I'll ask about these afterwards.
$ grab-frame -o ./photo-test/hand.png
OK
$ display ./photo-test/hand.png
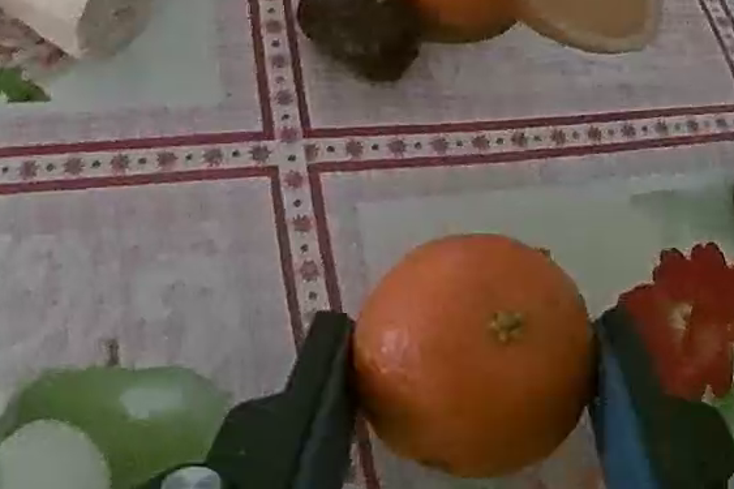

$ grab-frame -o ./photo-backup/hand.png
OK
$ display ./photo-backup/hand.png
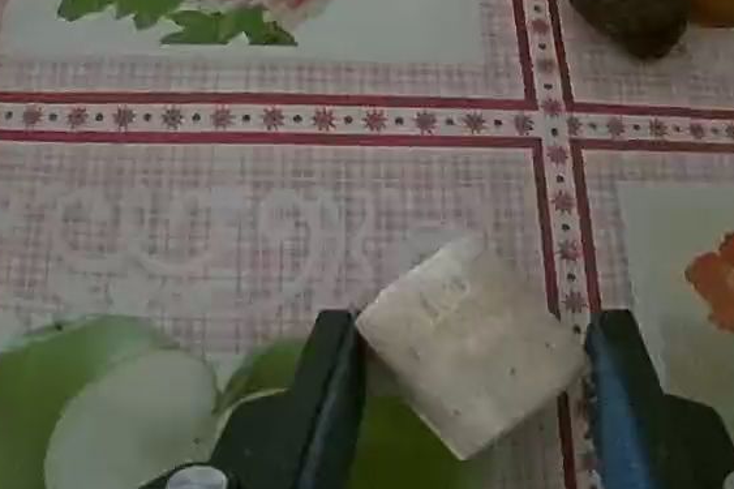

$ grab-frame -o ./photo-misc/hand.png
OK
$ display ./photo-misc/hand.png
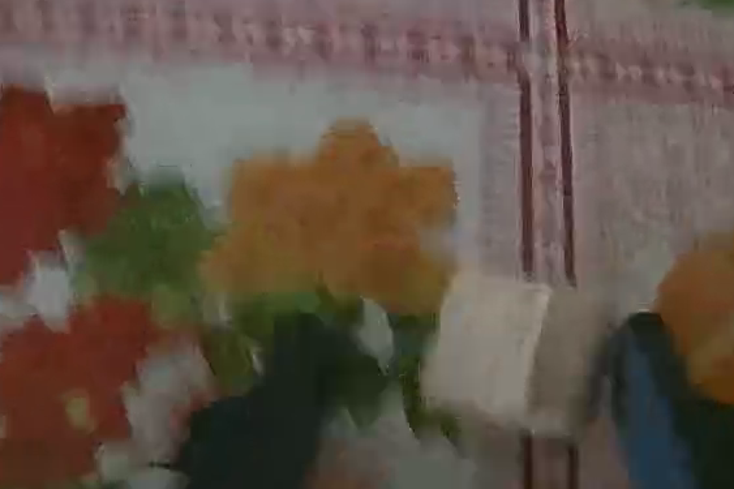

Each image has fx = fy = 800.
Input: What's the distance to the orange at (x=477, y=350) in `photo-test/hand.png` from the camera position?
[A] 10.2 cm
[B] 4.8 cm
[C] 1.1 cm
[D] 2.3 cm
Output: A
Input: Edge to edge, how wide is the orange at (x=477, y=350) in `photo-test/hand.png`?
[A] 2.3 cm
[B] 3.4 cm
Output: B
